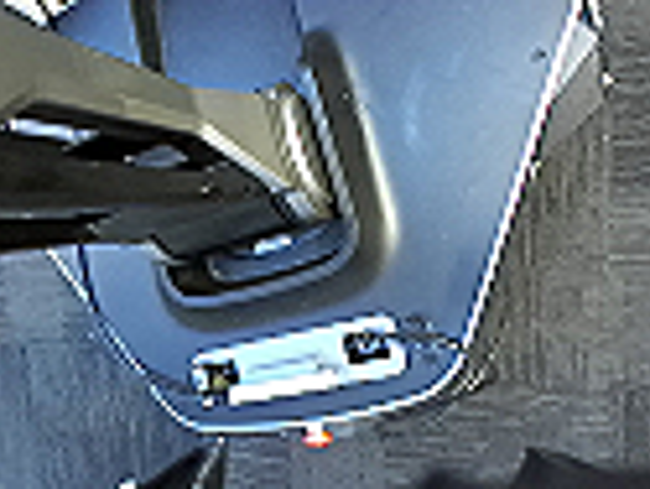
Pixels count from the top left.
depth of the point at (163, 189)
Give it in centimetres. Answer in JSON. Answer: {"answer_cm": 25.2}
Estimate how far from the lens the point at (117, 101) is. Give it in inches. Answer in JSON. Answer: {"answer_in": 8.7}
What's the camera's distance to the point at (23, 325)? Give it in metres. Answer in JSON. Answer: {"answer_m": 0.971}
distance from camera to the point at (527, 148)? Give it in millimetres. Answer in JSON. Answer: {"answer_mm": 380}
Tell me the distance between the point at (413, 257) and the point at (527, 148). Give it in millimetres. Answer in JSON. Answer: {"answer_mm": 127}
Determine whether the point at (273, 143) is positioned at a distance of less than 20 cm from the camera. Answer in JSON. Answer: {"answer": false}
